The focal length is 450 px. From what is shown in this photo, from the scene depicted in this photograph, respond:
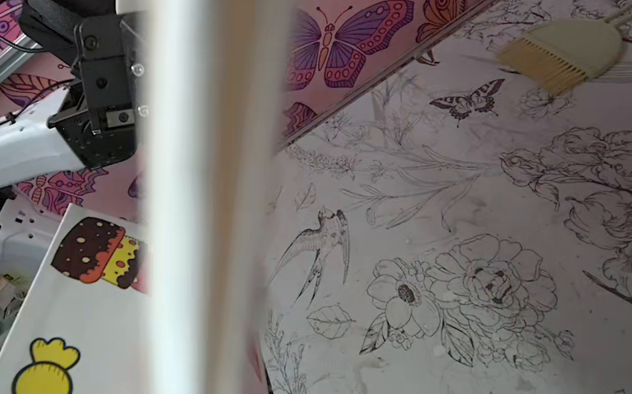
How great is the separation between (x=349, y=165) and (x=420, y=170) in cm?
10.1

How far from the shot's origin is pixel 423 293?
0.567 meters

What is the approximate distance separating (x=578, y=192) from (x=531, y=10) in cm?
31.3

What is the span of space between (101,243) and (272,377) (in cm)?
40.5

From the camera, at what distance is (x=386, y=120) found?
29.27 inches

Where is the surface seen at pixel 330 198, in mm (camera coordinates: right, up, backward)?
(14, -1, -697)

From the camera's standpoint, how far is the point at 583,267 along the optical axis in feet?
1.737

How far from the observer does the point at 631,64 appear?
644 mm

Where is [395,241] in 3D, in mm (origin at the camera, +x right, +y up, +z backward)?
(87, -50, -616)

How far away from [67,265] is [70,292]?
1.6 cm

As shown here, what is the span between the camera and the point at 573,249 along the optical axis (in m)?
0.542

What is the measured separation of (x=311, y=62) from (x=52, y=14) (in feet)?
1.950

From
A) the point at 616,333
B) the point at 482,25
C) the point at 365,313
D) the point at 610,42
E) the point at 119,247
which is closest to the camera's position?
the point at 119,247

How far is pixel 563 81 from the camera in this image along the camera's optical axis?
65.9cm

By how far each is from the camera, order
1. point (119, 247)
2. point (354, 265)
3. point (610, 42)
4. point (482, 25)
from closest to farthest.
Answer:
point (119, 247) < point (354, 265) < point (610, 42) < point (482, 25)

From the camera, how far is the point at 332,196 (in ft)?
2.297

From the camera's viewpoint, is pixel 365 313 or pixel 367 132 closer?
pixel 365 313

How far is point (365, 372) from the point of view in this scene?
537 millimetres

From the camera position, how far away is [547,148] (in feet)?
2.029

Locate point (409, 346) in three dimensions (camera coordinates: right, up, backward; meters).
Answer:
(0.088, -0.145, -0.539)

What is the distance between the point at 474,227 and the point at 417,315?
117 millimetres

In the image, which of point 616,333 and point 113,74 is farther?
point 616,333

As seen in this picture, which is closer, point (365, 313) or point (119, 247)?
point (119, 247)
